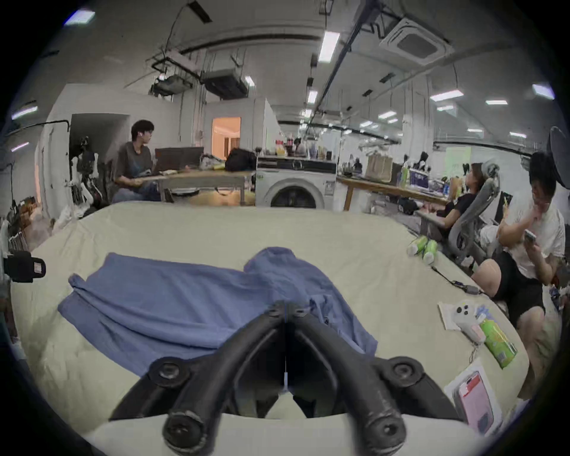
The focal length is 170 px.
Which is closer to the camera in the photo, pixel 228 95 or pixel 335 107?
pixel 228 95

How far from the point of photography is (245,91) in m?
4.541

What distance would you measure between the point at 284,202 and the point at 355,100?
8.347 m

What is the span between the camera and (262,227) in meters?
0.642

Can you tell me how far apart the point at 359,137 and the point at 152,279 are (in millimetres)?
8492

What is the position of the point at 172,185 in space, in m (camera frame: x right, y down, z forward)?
(-0.927, -0.354, 1.159)

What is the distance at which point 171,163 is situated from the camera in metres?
1.051

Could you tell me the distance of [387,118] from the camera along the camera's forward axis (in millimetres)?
5463

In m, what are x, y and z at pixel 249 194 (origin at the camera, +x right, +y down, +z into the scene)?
(-0.281, -0.265, 1.296)

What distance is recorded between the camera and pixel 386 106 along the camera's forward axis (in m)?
5.129

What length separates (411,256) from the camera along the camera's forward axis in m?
0.487

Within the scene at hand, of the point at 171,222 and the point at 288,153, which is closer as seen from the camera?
the point at 171,222

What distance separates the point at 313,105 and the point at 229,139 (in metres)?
4.158

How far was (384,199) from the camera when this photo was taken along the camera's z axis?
4.272m

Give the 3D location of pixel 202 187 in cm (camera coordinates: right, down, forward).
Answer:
(-62.0, -31.0, 115.9)

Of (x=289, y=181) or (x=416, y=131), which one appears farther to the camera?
(x=416, y=131)

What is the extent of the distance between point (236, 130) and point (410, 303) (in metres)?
6.753

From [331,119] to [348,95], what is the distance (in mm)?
1579

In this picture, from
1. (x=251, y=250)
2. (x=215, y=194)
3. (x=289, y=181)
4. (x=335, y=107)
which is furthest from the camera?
(x=335, y=107)

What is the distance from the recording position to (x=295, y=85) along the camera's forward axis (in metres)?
5.787

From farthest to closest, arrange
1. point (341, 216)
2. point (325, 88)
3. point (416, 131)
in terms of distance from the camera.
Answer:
point (325, 88) → point (416, 131) → point (341, 216)

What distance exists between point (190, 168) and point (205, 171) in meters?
0.229

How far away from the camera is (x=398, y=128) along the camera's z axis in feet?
17.167
